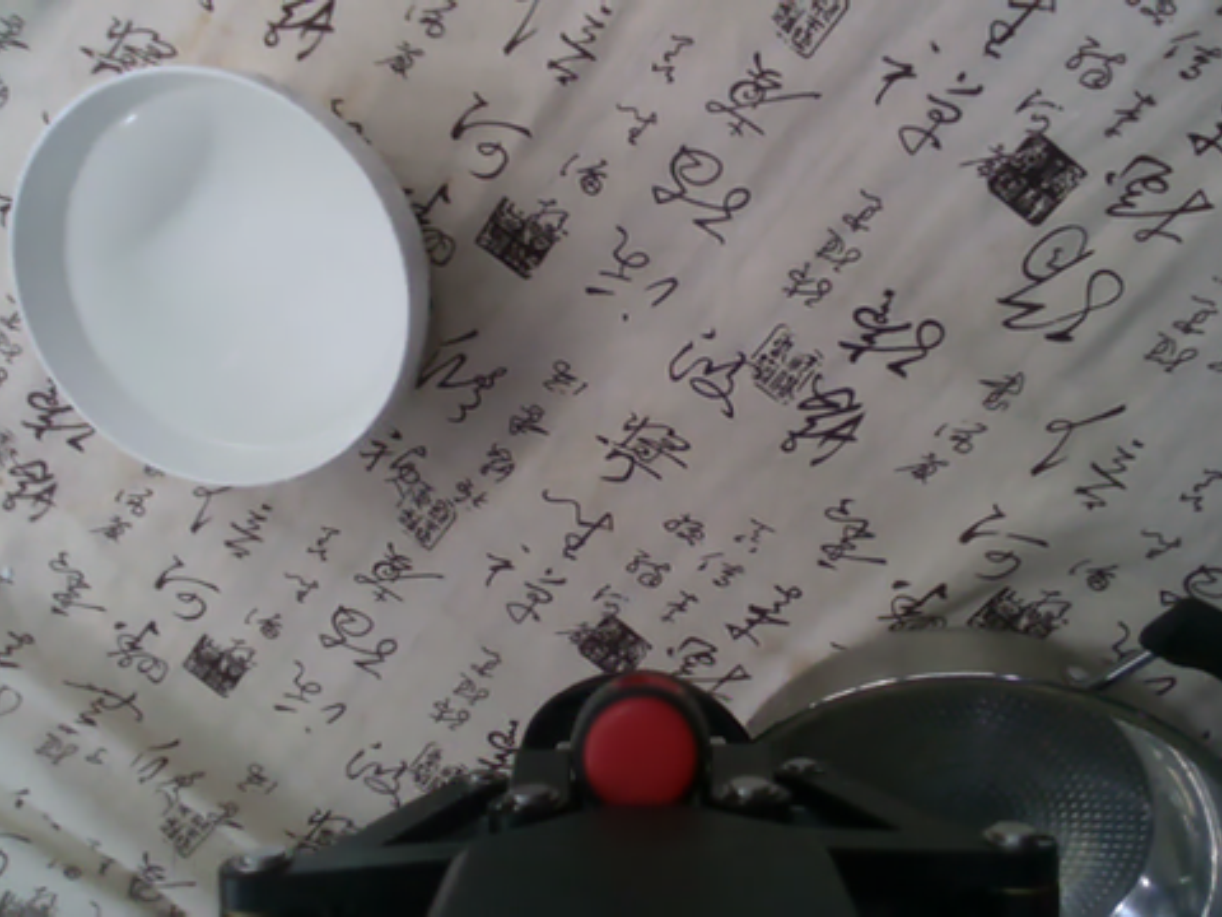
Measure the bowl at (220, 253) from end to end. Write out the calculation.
True span ≈ 18.0 cm
Opposite edges: (51, 122), (375, 419)
Span in the image = √((375 − 51)² + (419 − 122)²) = 440 px
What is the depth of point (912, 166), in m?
0.504
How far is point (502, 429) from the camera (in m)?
0.579
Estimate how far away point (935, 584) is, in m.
0.562
